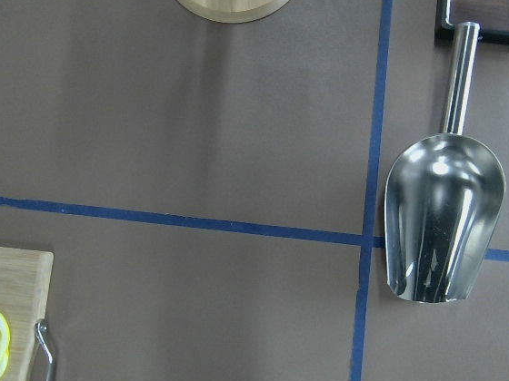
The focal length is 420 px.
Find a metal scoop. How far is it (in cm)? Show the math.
Location: (445, 184)
Edges: (403, 151), (503, 178)
Size in pixels = √((503 − 403)² + (178 − 151)²) = 104 px
Actual size ≈ 8.4 cm
Distance = focal length × actual size ÷ size in pixels = 420 × 8.4 ÷ 104 = 33.9 cm
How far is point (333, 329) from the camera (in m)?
0.381
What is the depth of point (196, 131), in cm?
40.6
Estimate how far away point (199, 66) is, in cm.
41.3
